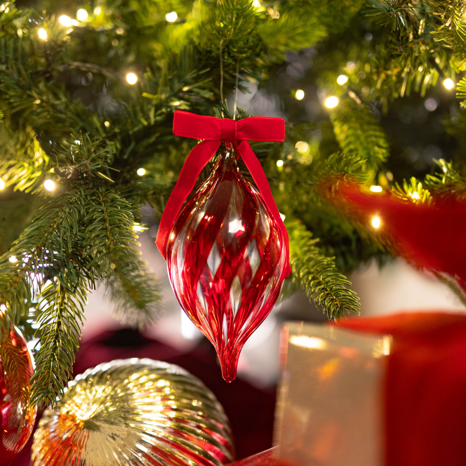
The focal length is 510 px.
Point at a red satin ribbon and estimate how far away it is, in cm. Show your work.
Position in the image: (208, 150)
Opposite edges: (163, 256), (250, 117)
Apparent span = √((250 - 163)² + (256 - 117)²) = 164 px
Actual span ≈ 9.6 cm
Distance from the camera = focal length × actual span / apparent span = 510 × 9.6 / 164 = 29.9 cm
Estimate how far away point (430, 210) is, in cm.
27.5
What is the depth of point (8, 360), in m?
0.308
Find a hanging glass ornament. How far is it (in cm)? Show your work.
Position in the image: (225, 233)
Opposite edges: (222, 119), (228, 381)
Apparent span = √((228 - 222)² + (381 - 119)²) = 262 px
Actual span ≈ 14.6 cm
Distance from the camera = focal length × actual span / apparent span = 510 × 14.6 / 262 = 28.4 cm
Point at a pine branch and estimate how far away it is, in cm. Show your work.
Position in the image: (120, 258)
Opposite edges: (97, 191), (144, 325)
Apparent span = √((144 - 97)² + (325 - 191)²) = 142 px
Actual span ≈ 8.6 cm
Distance from the camera = focal length × actual span / apparent span = 510 × 8.6 / 142 = 30.9 cm
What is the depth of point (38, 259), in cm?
29.1
